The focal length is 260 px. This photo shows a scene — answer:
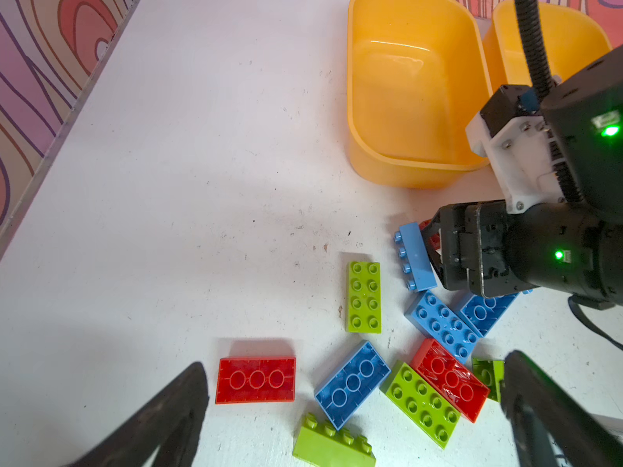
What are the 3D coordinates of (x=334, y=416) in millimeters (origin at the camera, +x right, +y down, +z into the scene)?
(21, 144, 222)

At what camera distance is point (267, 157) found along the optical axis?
31.6 centimetres

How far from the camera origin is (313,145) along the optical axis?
1.056 feet

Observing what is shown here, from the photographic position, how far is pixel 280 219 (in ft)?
0.96

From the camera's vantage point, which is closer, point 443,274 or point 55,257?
point 443,274

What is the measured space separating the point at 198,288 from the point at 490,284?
257 millimetres

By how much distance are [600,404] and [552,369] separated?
0.175 feet

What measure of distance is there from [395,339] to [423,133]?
241 mm

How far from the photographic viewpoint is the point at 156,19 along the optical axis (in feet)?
1.24

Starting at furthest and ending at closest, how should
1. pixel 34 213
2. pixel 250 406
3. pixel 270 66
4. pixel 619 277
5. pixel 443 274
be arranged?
pixel 270 66 > pixel 34 213 > pixel 250 406 > pixel 443 274 > pixel 619 277

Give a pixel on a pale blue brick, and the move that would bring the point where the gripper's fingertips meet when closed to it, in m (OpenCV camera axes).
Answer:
(415, 257), offset (0.098, -0.027, 0.162)

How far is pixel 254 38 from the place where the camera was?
37.3 centimetres

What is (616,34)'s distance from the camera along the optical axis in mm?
409

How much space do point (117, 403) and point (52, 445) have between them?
4.9 cm

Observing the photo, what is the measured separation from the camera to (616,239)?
0.12m

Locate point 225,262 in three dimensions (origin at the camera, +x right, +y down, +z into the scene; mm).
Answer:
(-86, 28, 278)

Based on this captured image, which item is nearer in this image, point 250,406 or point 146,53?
point 250,406

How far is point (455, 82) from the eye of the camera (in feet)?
1.10
